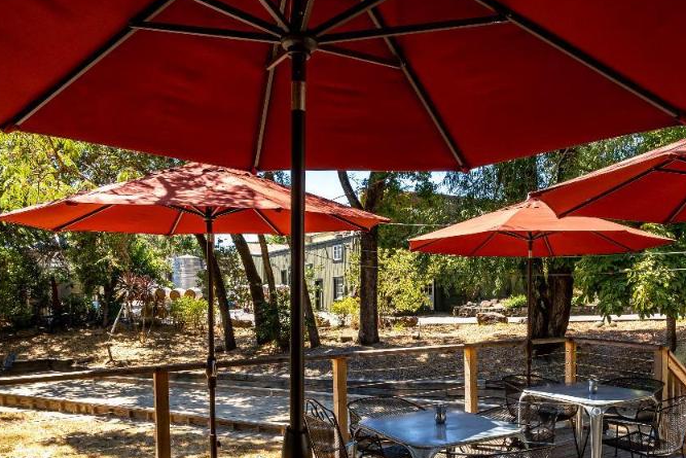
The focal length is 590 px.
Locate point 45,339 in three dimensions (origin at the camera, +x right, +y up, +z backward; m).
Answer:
(-9.80, -3.76, -20.14)

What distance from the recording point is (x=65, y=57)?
90.1 inches

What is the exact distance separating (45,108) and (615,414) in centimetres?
508

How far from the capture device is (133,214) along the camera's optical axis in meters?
4.92

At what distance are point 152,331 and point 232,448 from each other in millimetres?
12926

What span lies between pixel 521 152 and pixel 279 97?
1.22 m

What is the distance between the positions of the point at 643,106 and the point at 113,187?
11.8 feet

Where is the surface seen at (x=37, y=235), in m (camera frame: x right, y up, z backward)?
(-10.55, -0.35, -21.59)

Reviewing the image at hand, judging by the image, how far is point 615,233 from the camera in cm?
565

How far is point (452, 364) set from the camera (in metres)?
14.5

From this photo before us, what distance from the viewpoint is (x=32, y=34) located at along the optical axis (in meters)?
2.15

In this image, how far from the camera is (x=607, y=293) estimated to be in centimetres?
1221

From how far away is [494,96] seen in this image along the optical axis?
2575 millimetres

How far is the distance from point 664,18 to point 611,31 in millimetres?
168

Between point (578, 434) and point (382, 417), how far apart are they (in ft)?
7.85

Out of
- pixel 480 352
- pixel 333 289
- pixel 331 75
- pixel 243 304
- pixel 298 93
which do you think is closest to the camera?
pixel 298 93

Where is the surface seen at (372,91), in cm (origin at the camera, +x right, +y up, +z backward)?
(15, 60, -272)

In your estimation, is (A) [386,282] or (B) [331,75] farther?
(A) [386,282]

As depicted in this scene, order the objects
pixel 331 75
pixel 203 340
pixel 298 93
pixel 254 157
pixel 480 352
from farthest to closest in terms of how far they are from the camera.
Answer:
pixel 203 340 > pixel 480 352 > pixel 254 157 > pixel 331 75 > pixel 298 93

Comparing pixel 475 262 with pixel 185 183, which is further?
pixel 475 262

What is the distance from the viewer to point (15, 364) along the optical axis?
1570cm

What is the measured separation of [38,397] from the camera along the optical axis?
41.6 ft

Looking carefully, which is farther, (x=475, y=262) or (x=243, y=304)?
(x=243, y=304)
